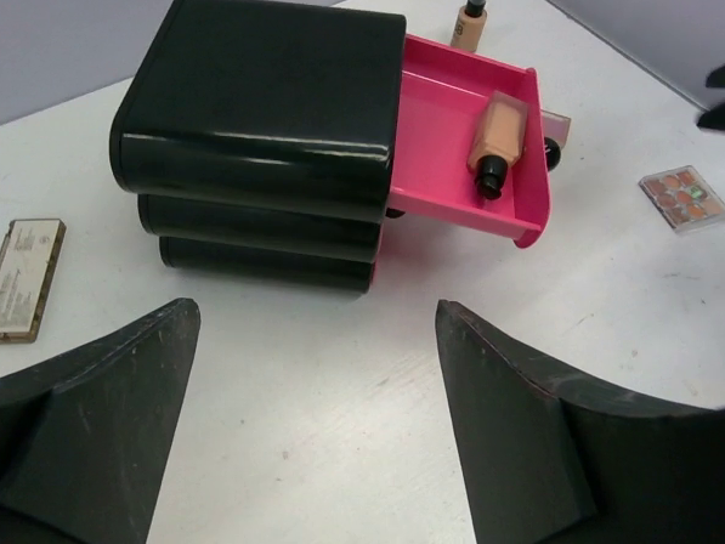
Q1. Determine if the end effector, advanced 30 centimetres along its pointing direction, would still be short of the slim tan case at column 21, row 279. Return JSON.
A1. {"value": false}

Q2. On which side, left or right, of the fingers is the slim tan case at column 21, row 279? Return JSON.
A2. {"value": "left"}

